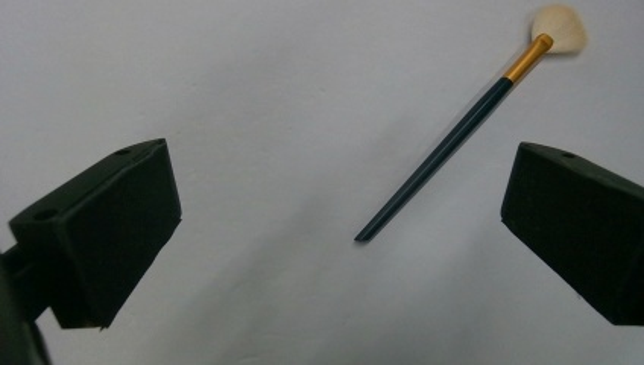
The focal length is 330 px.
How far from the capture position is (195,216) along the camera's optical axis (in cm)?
15.1

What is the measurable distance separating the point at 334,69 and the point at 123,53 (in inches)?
4.53

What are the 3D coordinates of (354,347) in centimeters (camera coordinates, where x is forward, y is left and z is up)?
(13.4, -1.4, -6.8)

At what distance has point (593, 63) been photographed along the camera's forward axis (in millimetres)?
171

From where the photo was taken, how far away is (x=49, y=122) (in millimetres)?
166

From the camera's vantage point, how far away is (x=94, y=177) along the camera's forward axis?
0.220ft

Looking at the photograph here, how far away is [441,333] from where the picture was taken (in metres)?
0.14

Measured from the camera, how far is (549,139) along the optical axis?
0.526 ft

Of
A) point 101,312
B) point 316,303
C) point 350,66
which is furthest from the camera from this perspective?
point 350,66

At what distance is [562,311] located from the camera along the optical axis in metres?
0.14

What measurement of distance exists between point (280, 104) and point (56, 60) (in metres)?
0.12

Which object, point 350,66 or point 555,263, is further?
point 350,66

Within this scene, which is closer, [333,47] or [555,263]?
[555,263]

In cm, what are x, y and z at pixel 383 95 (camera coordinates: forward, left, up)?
(16.8, -3.2, 4.4)

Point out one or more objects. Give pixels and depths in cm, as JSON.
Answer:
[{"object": "brush", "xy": [467, 130], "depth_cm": 16.1}]

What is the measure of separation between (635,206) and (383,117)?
0.12m

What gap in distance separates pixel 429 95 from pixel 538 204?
4.01 inches

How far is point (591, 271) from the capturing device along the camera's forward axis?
67mm
